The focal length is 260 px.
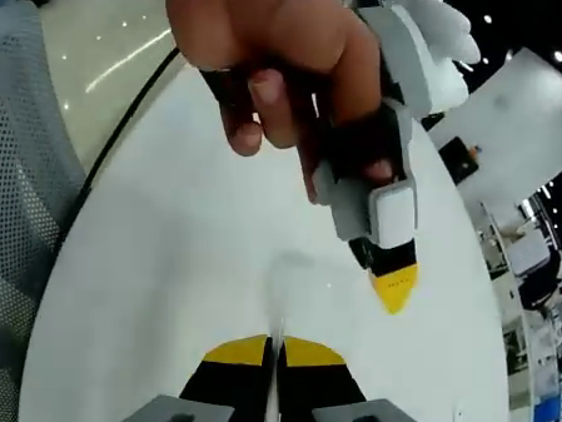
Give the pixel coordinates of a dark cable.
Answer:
[118, 133]

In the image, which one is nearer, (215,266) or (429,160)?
(215,266)

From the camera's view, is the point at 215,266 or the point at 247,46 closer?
the point at 247,46

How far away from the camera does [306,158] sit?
16.3 cm

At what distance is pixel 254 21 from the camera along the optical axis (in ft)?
0.287

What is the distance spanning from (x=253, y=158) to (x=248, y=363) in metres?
0.274

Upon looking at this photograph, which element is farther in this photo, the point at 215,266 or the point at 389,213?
the point at 215,266

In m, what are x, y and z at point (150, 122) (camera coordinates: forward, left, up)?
(0.259, 0.146, 0.100)

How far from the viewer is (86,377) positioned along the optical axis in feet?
0.375

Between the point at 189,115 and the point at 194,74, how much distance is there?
0.356 ft

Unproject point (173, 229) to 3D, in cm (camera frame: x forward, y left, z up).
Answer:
(21.6, 9.3, -1.7)

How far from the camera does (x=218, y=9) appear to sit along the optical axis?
0.084 m

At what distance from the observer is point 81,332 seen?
0.129 m

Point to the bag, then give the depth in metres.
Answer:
(274, 301), 0.239 metres

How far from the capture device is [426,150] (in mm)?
1084

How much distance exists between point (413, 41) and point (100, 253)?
24.0cm

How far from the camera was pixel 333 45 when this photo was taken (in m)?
0.095

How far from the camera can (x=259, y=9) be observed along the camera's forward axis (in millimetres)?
82

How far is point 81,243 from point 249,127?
0.505ft
